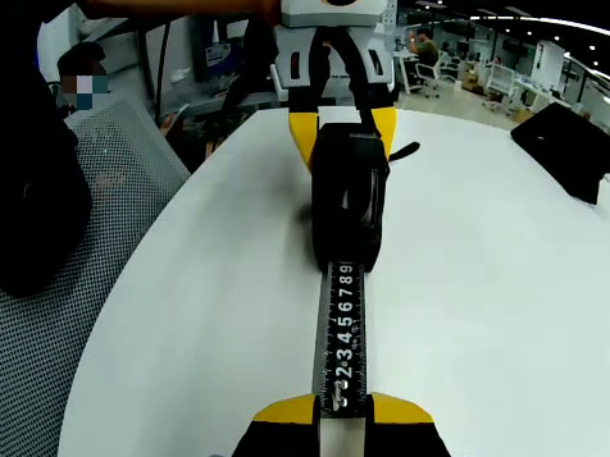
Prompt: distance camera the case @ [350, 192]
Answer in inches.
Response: ~6.1 in.

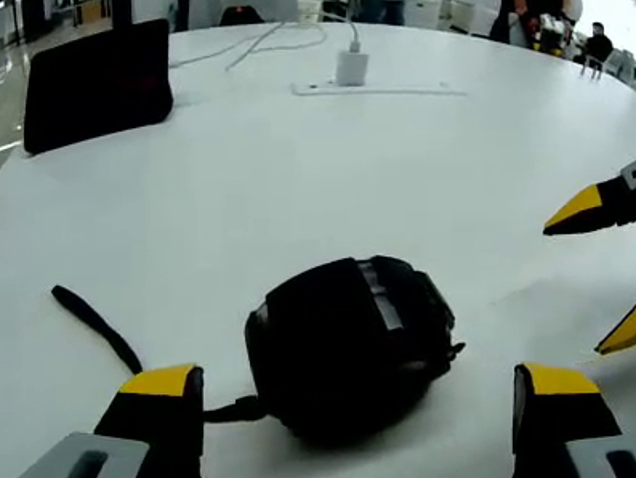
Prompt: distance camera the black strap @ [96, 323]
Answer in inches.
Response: ~7.5 in.

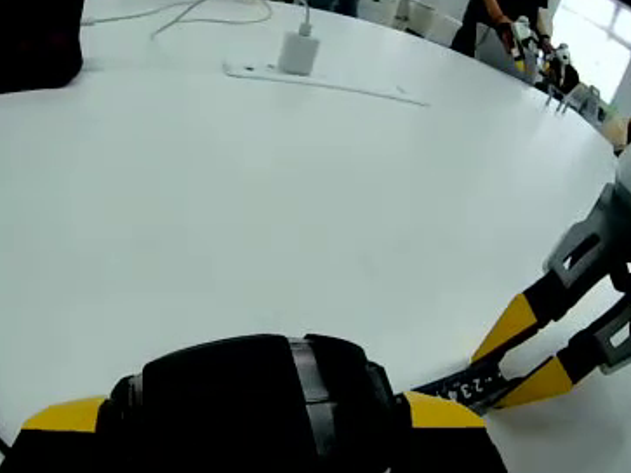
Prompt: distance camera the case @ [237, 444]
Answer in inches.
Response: ~2.9 in.

